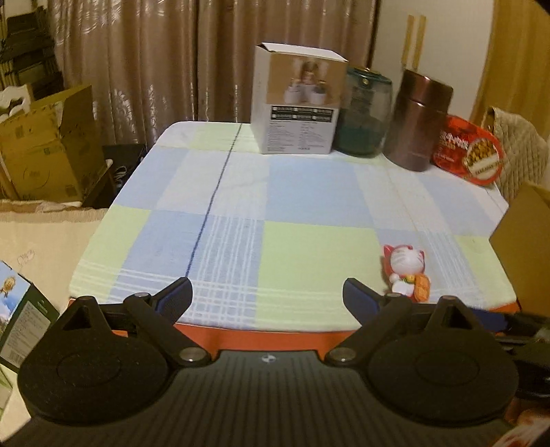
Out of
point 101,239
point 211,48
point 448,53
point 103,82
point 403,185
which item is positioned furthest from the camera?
point 103,82

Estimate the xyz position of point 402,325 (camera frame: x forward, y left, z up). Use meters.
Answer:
(0.075, -0.046, -0.037)

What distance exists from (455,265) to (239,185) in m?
0.327

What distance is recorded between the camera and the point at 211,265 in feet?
0.854

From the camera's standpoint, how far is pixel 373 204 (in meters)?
0.361

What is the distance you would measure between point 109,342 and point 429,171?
22.69 inches

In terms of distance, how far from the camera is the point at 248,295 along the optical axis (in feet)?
0.783

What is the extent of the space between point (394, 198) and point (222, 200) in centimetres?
26.7

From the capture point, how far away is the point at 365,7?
0.888 metres

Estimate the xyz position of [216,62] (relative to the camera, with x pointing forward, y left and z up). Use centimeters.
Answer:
(106.3, 25.2, 75.4)

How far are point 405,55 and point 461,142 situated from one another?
55.2 cm

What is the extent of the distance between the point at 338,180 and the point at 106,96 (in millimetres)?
1434

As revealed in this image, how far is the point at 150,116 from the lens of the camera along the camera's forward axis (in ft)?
4.179

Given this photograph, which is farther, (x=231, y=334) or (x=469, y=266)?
(x=469, y=266)

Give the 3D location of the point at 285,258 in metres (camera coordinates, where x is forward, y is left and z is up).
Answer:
(0.275, -0.018, -0.043)

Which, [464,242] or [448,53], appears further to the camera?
[448,53]

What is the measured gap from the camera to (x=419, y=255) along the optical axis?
0.231 meters

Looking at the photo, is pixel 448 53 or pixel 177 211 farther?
pixel 448 53

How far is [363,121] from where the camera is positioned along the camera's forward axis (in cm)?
41.9

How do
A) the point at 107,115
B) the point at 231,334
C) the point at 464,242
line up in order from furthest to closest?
the point at 107,115, the point at 464,242, the point at 231,334

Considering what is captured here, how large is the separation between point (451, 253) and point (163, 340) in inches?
14.50

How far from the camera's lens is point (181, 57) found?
1070mm

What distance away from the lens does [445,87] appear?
0.349 m
